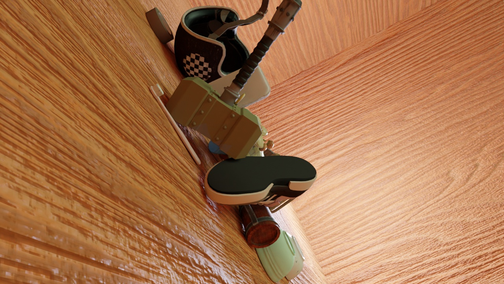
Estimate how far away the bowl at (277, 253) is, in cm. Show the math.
Opposite edges: (256, 248), (277, 282)
Actual span ≈ 10.3 cm
Span in pixels = sqrt((277 - 256)^2 + (282 - 248)^2) = 40 px
Focal length ≈ 360 px
Depth = focal length * actual span / span in pixels = 360 * 10.3 / 40 = 92.7 cm
